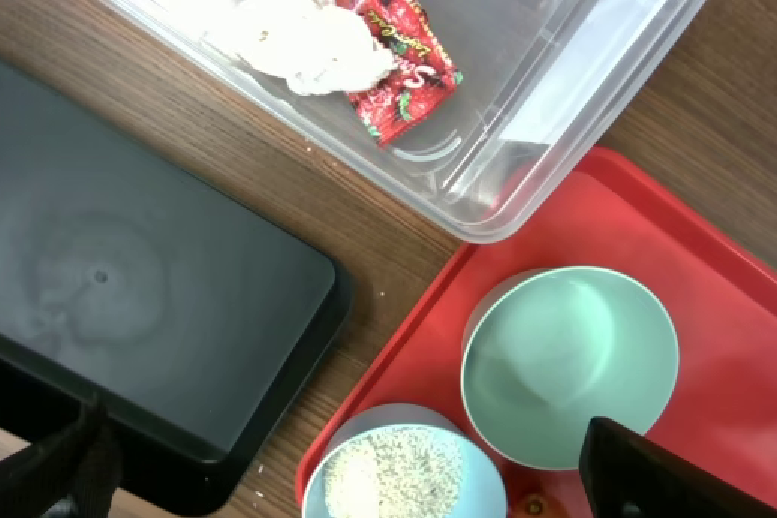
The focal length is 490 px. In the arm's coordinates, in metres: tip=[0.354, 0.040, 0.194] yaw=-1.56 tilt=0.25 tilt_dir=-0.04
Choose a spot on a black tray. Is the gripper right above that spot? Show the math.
Black tray: pixel (24, 201)
Going straight down, the gripper lands at: (344, 257)
Offset right in the image ≈ -0.190 m
Offset up in the image ≈ 0.034 m
Image right, in the arm's axes = (cos(yaw), sin(yaw)) = (cos(-1.56), sin(-1.56)) = (0.011, -1.000)
Image up, in the arm's axes = (-sin(yaw), cos(yaw)) = (1.000, 0.011)
Move = offset right × image right + offset up × image up = -0.190 × (0.011, -1.000) + 0.034 × (1.000, 0.011) = (0.032, 0.190) m
New position = tip + move = (0.354, 0.040) + (0.032, 0.190) = (0.386, 0.230) m
Distance to move = √(0.032² + 0.190²) = 0.193 m
Lined up (within 0.02 m)? 0.193 ≥ 0.02, so no
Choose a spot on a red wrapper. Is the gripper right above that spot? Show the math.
Red wrapper: pixel (406, 96)
Going straight down, the gripper lands at: (344, 257)
Offset right in the image ≈ 0.032 m
Offset up in the image ≈ 0.091 m
Image right, in the arm's axes = (cos(yaw), sin(yaw)) = (cos(-1.56), sin(-1.56)) = (0.011, -1.000)
Image up, in the arm's axes = (-sin(yaw), cos(yaw)) = (1.000, 0.011)
Move = offset right × image right + offset up × image up = 0.032 × (0.011, -1.000) + 0.091 × (1.000, 0.011) = (0.091, -0.031) m
New position = tip + move = (0.354, 0.040) + (0.091, -0.031) = (0.445, 0.009) m
Distance to move = √(0.091² + (-0.031)²) = 0.096 m
Lined up (within 0.02 m)? 0.096 ≥ 0.02, so no
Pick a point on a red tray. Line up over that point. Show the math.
Red tray: pixel (743, 424)
Going straight down, the gripper lands at: (344, 257)
Offset right in the image ≈ 0.271 m
Offset up in the image ≈ -0.115 m
Image right, in the arm's axes = (cos(yaw), sin(yaw)) = (cos(-1.56), sin(-1.56)) = (0.011, -1.000)
Image up, in the arm's axes = (-sin(yaw), cos(yaw)) = (1.000, 0.011)
Move = offset right × image right + offset up × image up = 0.271 × (0.011, -1.000) + (-0.115) × (1.000, 0.011) = (-0.112, -0.272) m
New position = tip + move = (0.354, 0.040) + (-0.112, -0.272) = (0.242, -0.232) m
Distance to move = √((-0.112)² + (-0.272)²) = 0.294 m
Lined up to begin with (within 0.02 m)? 0.294 ≥ 0.02, so no
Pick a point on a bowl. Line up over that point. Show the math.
Bowl: pixel (569, 343)
Going straight down, the gripper lands at: (344, 257)
Offset right in the image ≈ 0.143 m
Offset up in the image ≈ -0.055 m
Image right, in the arm's axes = (cos(yaw), sin(yaw)) = (cos(-1.56), sin(-1.56)) = (0.011, -1.000)
Image up, in the arm's axes = (-sin(yaw), cos(yaw)) = (1.000, 0.011)
Move = offset right × image right + offset up × image up = 0.143 × (0.011, -1.000) + (-0.055) × (1.000, 0.011) = (-0.053, -0.144) m
New position = tip + move = (0.354, 0.040) + (-0.053, -0.144) = (0.301, -0.104) m
Distance to move = √((-0.053)² + (-0.144)²) = 0.153 m
Lined up to begin with (within 0.02 m)? 0.153 ≥ 0.02, so no
